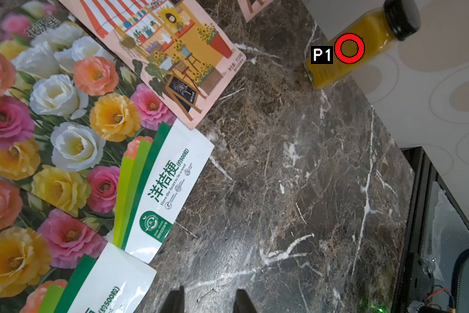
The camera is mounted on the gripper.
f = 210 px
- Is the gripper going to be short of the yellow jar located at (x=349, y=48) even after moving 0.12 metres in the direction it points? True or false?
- True
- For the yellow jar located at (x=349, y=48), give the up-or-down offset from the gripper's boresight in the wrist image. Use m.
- Estimate: 0.105 metres up.
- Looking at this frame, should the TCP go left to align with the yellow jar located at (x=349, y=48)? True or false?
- False
